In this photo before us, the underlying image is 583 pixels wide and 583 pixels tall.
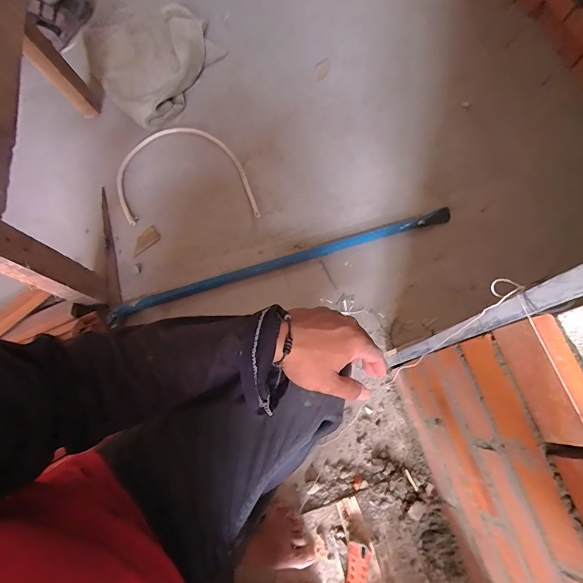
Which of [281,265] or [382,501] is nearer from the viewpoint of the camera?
[382,501]

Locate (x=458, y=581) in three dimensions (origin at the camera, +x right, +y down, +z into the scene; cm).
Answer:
(28.1, 48.7, 59.8)

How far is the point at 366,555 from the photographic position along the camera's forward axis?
0.578 meters

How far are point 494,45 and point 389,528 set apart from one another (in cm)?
125.2

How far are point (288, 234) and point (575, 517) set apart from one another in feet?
2.119

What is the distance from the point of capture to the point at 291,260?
2.536ft

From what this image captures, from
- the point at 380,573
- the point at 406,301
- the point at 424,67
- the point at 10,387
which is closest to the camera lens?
the point at 10,387

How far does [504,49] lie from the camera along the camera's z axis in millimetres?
1015

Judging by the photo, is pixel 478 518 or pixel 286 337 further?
pixel 478 518

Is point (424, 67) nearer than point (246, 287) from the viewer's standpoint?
No

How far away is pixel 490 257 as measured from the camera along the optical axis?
0.772 metres

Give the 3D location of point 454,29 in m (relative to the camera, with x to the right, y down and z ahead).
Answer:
(0.479, -0.772, 1.049)

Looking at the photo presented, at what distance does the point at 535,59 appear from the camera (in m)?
0.993

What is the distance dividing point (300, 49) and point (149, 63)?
414 millimetres

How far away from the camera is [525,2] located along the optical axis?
101.3 cm

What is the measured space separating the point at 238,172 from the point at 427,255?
47.2 cm

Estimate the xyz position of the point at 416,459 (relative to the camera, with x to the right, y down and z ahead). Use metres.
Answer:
(0.230, 0.310, 0.657)

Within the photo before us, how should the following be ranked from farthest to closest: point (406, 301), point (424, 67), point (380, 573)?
point (424, 67), point (406, 301), point (380, 573)

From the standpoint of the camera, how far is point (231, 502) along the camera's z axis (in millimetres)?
388

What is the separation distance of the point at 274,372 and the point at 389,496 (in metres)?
0.412

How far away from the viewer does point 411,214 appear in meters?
0.821

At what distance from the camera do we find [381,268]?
76.9 centimetres

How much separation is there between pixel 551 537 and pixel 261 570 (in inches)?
16.44
